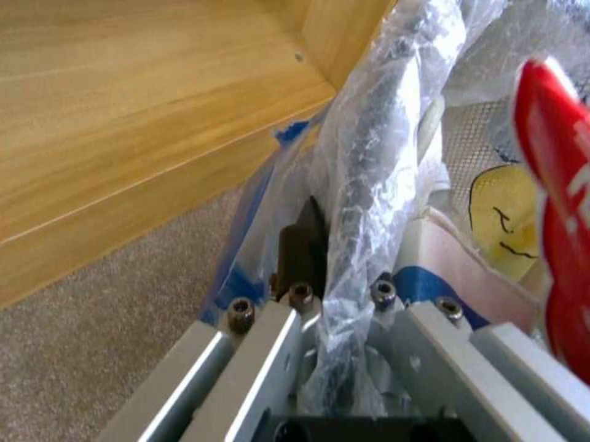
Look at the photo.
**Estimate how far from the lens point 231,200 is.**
Approx. 0.402m.

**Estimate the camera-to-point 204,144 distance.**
Approx. 0.320m.

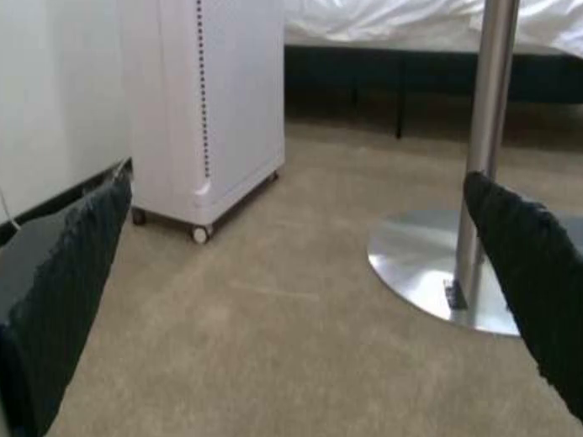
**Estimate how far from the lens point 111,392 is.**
Approx. 0.694m.

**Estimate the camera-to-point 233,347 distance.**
Approx. 0.789m.

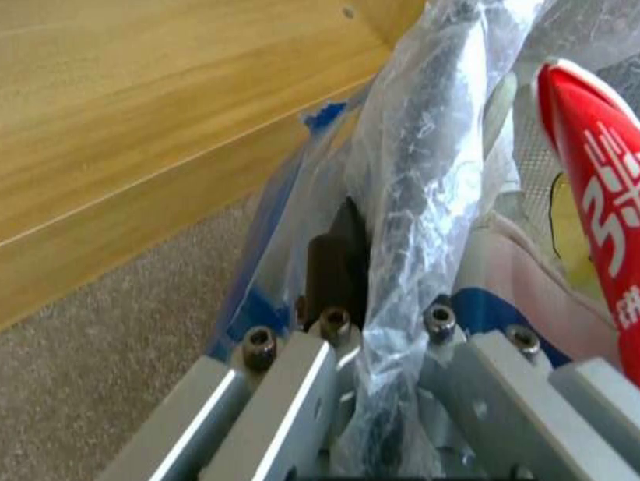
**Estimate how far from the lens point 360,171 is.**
Approx. 0.129m.

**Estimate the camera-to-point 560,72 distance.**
Approx. 0.153m.

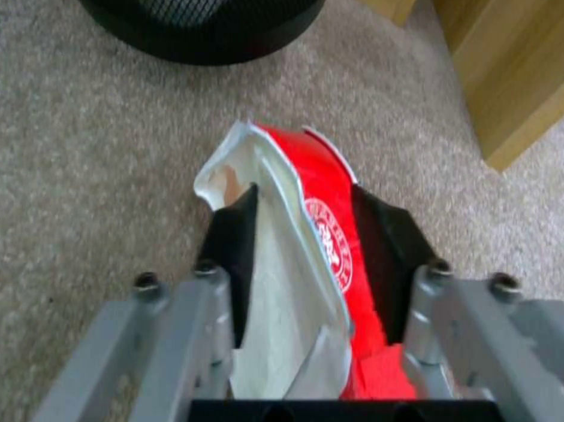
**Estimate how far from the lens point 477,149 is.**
Approx. 0.323m.

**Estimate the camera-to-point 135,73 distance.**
Approx. 0.200m.

